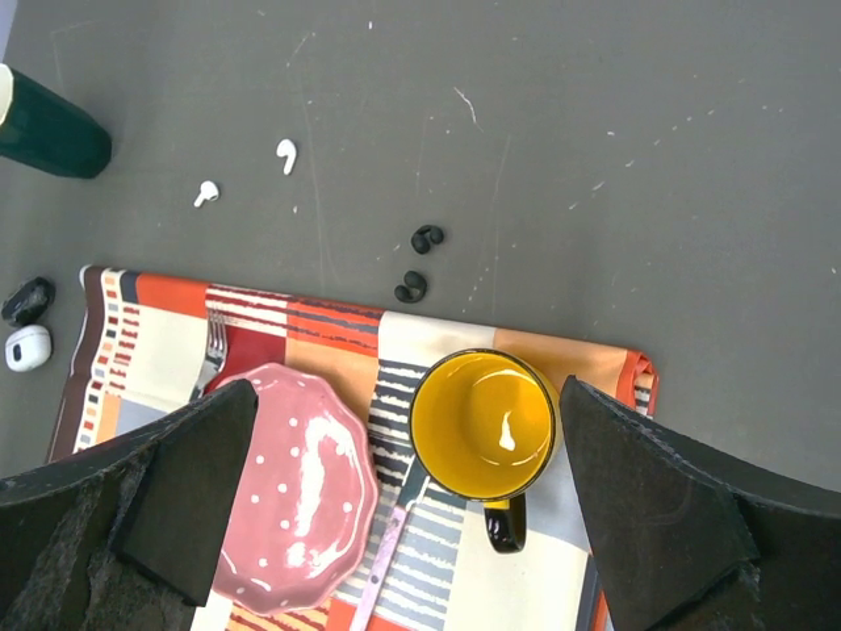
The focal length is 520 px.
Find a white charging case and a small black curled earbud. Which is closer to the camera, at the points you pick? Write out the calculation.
White charging case: pixel (28, 345), depth ≈ 55.0 cm
Small black curled earbud: pixel (413, 289), depth ≈ 42.1 cm
Depths: 42.1 < 55.0
Answer: small black curled earbud
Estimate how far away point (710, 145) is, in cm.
36.0
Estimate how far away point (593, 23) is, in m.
0.404
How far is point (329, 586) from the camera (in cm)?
38.7
